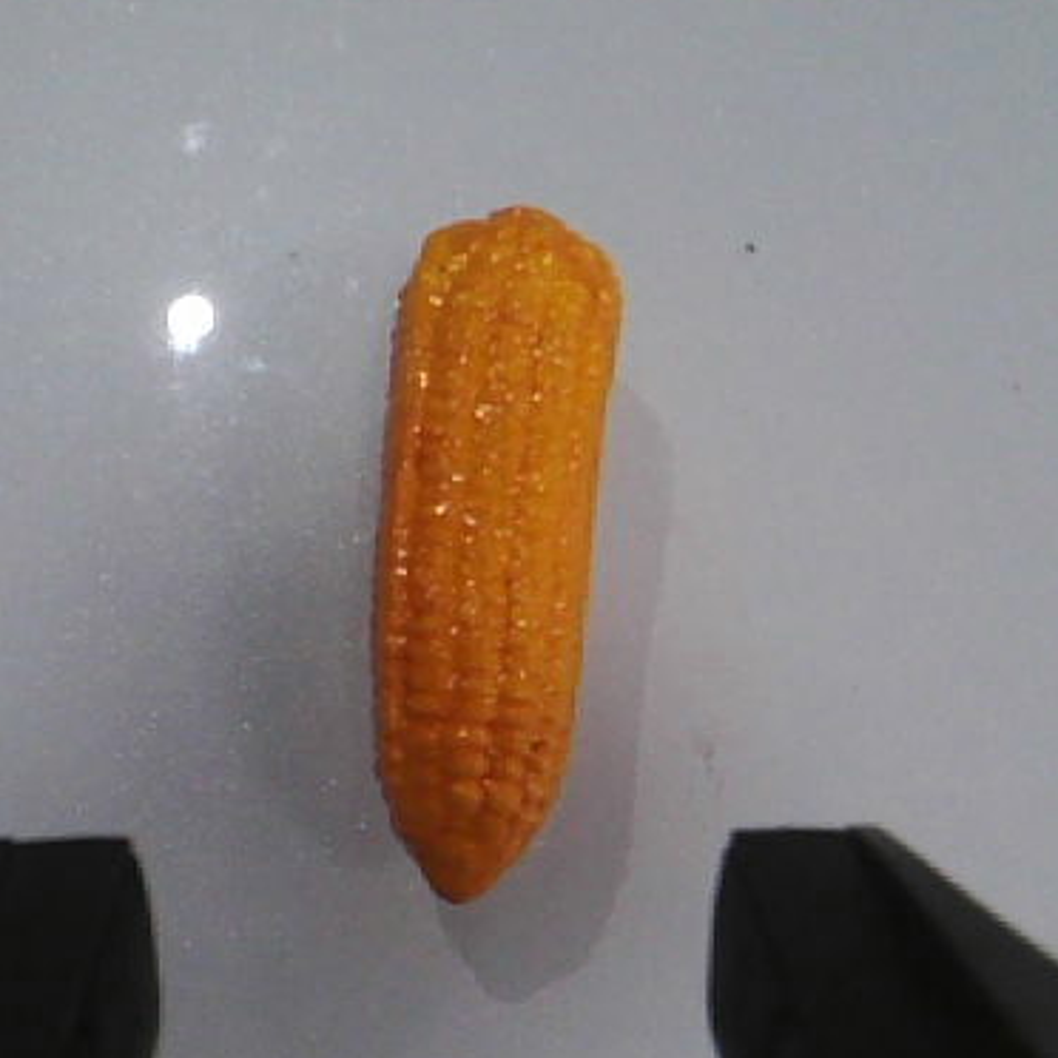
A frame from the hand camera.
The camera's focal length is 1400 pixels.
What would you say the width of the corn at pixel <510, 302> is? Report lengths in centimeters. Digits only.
4.1

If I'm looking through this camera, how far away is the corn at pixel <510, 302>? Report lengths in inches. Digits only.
10.7

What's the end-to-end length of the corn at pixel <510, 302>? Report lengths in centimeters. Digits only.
13.5

